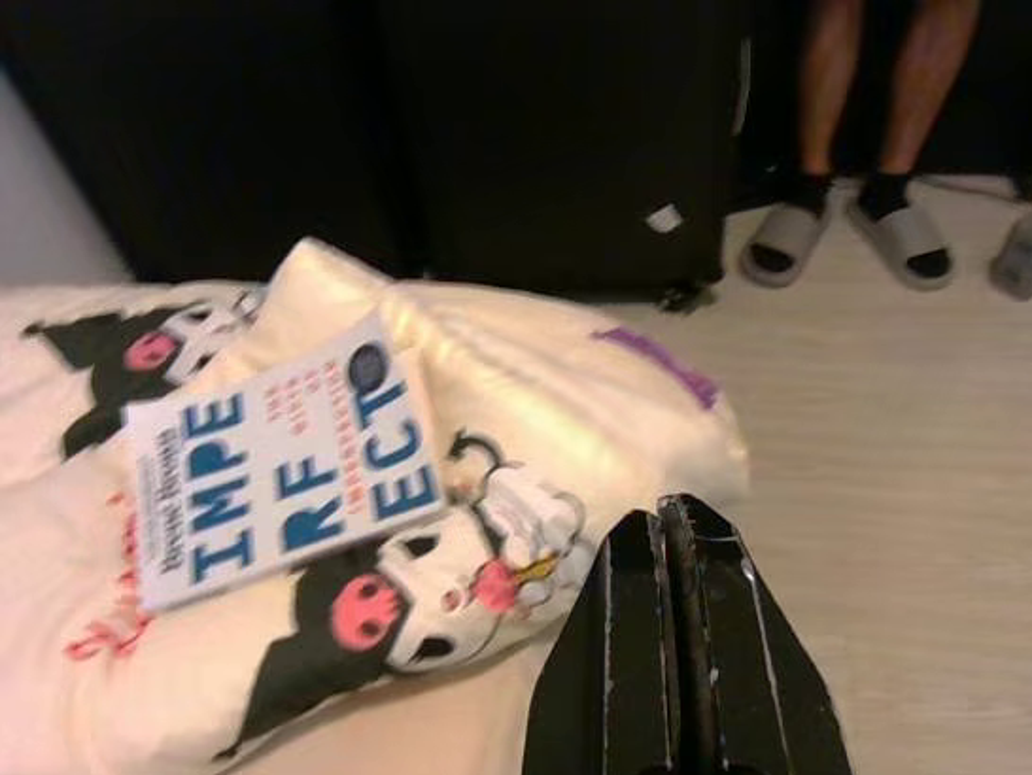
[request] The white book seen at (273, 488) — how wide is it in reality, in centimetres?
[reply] 18.5
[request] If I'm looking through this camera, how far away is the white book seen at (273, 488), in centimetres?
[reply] 46.2
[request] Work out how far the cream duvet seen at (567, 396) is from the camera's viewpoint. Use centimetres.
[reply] 49.8
